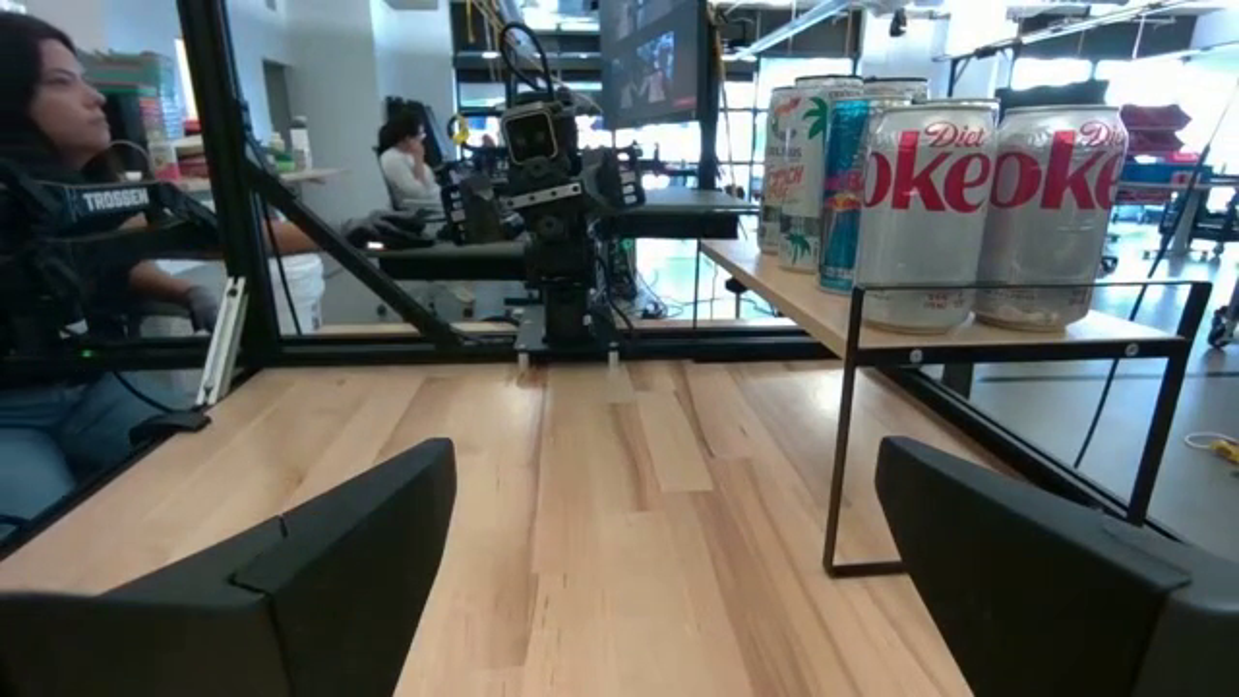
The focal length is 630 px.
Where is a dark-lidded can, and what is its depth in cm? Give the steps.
Location: (841, 248)
Edges: (819, 278), (872, 100)
Size in pixels = sqrt((872 - 819)^2 + (278 - 100)^2) = 186 px
Real size ≈ 13.3 cm
Depth = focal length * real size / size in pixels = 630 * 13.3 / 186 = 45.0 cm
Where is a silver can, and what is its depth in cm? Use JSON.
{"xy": [827, 88], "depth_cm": 49.7}
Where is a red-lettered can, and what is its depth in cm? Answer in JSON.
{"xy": [1059, 142], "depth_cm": 34.2}
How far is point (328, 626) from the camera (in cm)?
6.8
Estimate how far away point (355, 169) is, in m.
3.799
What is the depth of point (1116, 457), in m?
2.251
